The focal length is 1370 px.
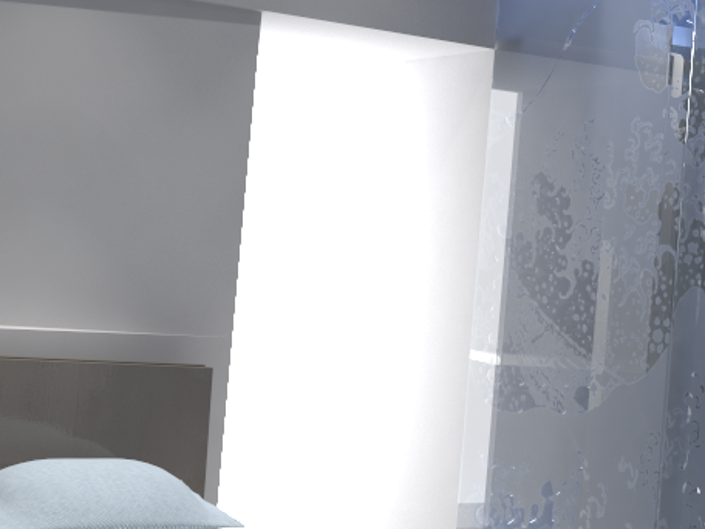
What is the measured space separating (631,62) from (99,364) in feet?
6.26

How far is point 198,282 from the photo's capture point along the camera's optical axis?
453 centimetres

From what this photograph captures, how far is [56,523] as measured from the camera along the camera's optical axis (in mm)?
3511

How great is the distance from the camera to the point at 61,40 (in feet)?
13.9

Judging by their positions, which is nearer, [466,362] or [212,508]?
[212,508]

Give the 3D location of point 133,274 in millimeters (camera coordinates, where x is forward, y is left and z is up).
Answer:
(4412, 708, -34)

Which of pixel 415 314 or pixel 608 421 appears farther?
pixel 415 314

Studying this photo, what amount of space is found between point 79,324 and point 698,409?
1871mm

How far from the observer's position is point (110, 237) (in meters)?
4.36

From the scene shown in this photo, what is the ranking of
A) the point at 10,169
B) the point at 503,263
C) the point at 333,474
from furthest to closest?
1. the point at 333,474
2. the point at 503,263
3. the point at 10,169

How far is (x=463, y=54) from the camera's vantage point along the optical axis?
5.24 m

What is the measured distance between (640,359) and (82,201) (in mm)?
1787

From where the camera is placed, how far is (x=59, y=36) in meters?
4.23

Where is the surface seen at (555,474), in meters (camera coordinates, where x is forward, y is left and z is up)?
(4.61, -0.65, -0.67)

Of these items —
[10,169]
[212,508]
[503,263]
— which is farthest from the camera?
[503,263]

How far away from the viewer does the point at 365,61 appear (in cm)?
571

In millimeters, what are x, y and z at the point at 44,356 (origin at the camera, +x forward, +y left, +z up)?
(4200, 952, -286)

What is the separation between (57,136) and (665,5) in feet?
6.32

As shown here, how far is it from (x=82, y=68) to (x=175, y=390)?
1057 mm

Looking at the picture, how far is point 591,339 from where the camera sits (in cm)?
449

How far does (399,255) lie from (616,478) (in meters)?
1.50

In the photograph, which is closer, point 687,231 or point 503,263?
point 687,231

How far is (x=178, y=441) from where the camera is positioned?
4279 millimetres
